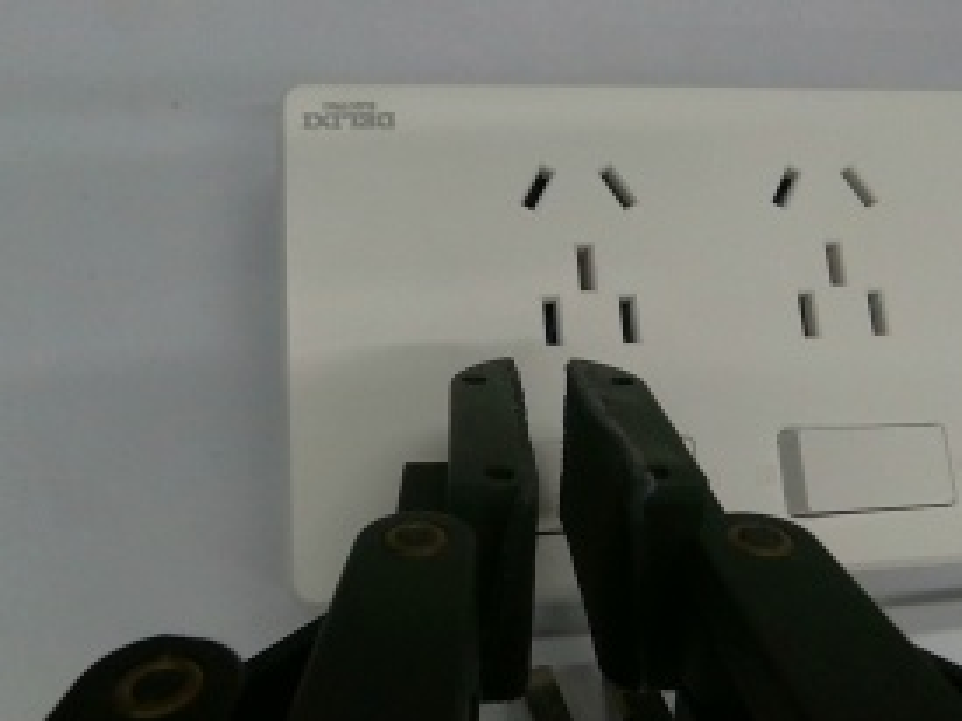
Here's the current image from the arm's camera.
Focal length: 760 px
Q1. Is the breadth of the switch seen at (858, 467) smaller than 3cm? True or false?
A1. true

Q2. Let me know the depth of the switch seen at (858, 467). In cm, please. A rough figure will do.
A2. It's roughly 12cm from the lens.

